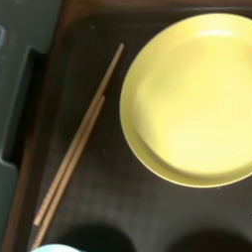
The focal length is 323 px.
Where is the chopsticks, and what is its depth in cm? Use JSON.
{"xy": [78, 148], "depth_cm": 38.1}
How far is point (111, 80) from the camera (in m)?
0.388
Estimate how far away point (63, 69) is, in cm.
41.2
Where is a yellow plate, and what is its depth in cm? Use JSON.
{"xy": [209, 97], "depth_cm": 34.6}
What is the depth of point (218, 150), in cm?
33.4
